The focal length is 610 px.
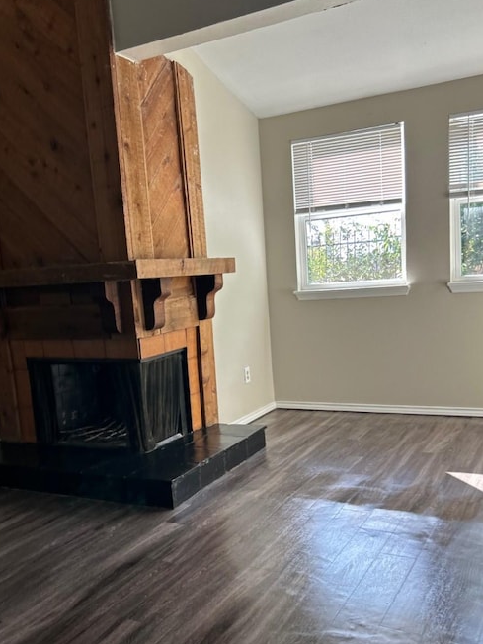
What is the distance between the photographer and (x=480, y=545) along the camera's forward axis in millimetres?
2437

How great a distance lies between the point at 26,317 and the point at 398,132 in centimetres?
290

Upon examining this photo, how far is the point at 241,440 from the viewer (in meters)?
3.63

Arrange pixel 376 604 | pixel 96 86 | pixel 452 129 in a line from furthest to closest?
pixel 452 129, pixel 96 86, pixel 376 604

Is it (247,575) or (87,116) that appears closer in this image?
(247,575)

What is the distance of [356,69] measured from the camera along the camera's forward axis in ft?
14.0

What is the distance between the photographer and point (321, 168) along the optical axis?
481 centimetres

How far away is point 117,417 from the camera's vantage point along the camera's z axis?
4.11 metres

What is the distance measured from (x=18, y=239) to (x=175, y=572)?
2.22 metres

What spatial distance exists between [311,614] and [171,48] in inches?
101

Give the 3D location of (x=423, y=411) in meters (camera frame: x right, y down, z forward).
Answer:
(1.37, 0.68, 4.63)

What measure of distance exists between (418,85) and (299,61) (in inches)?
34.5

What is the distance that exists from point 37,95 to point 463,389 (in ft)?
11.3

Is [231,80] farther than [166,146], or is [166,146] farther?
[231,80]

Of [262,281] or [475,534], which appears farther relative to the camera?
[262,281]

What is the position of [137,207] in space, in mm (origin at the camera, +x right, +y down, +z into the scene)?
(-558, -609, 3297)

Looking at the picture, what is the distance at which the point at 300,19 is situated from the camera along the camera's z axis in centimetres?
380

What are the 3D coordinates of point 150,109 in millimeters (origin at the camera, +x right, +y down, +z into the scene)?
(-514, -1194, 3495)

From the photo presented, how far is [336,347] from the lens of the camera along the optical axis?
16.0 ft

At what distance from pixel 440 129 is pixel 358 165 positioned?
60 centimetres

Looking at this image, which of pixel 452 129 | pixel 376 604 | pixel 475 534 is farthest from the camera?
pixel 452 129

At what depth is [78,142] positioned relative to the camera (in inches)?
130

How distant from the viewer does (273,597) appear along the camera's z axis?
212cm
